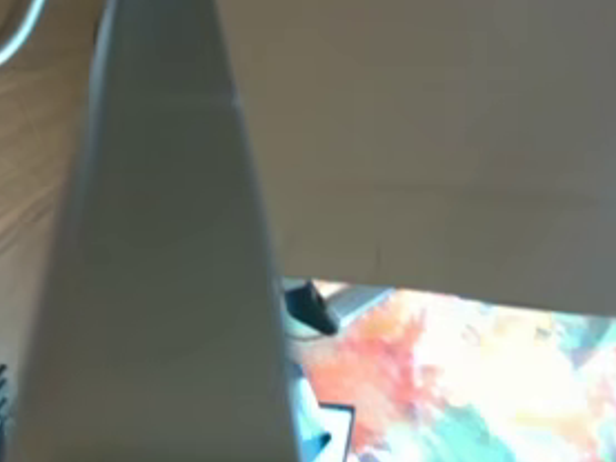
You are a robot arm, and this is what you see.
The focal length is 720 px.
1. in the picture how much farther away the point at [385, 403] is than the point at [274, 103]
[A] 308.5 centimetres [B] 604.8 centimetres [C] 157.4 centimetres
[C] 157.4 centimetres
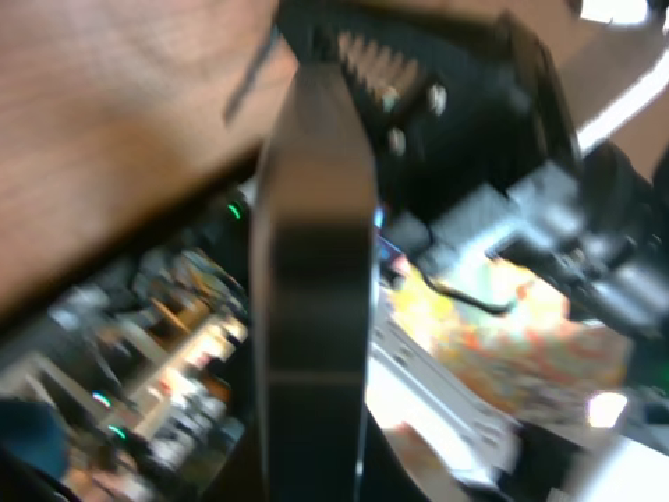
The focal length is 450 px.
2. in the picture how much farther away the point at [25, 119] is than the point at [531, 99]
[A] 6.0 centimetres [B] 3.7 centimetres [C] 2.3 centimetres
[C] 2.3 centimetres
